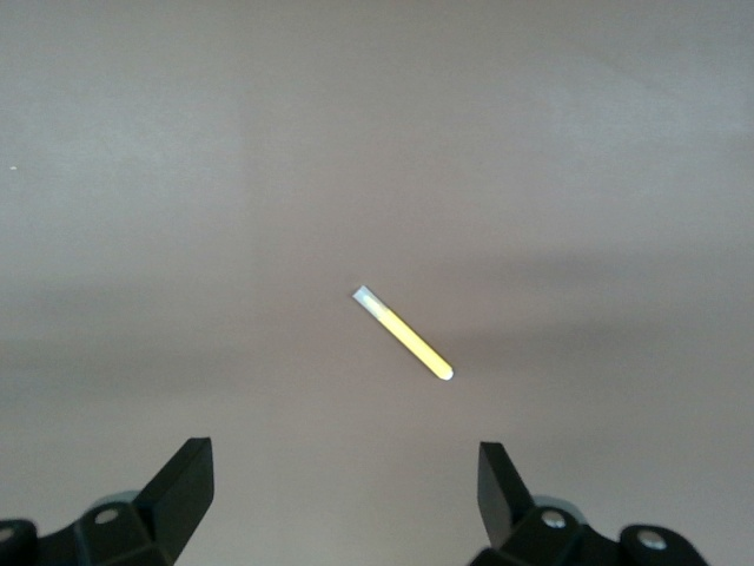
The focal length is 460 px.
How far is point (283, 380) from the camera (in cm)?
48.0
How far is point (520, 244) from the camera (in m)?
0.457
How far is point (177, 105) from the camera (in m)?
0.421
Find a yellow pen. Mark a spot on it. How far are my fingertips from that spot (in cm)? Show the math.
Where the fingertips would meet: at (349, 451), depth: about 16.4 cm
Yellow pen: at (403, 337), depth: about 46.7 cm
Ahead = object depth - fingertip depth = 46.7 - 16.4 = 30.3 cm
Right of the fingertips: about 3.5 cm
Down from the fingertips: about -0.6 cm
Total distance = sqrt(ahead^2 + right^2 + down^2) = sqrt(30.3^2 + 3.5^2 + (-0.6)^2) = 30.5 cm
